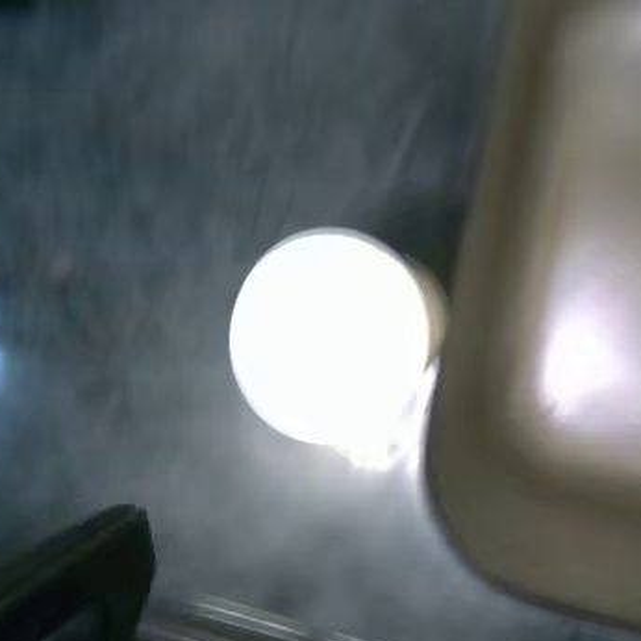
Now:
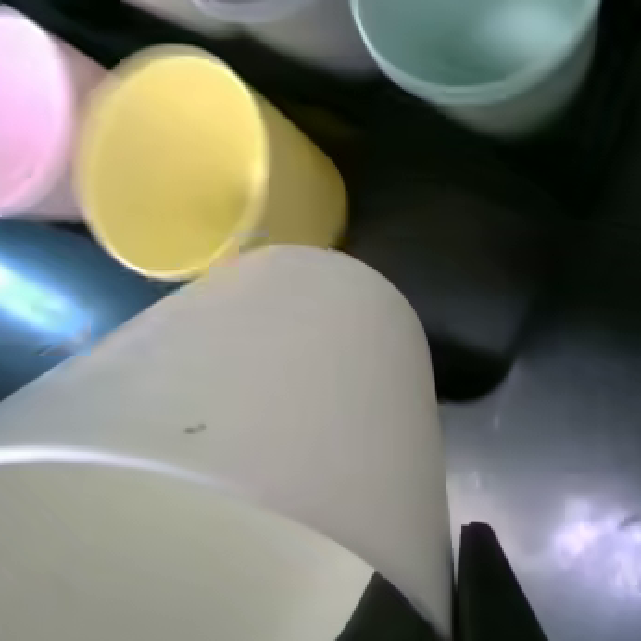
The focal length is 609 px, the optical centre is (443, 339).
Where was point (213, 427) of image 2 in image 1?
moved
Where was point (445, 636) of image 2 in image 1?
on the gripper
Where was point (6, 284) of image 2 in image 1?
out of view
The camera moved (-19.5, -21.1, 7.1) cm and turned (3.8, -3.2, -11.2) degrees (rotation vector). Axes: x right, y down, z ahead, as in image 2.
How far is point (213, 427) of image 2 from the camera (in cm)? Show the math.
Match in image 1: it moved, so can't triangulate
Estimated depth ≈ 6.5 cm
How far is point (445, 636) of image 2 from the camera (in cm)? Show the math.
Match in image 1: it moves with the camera, so can't triangulate
Estimated depth ≈ 7.0 cm
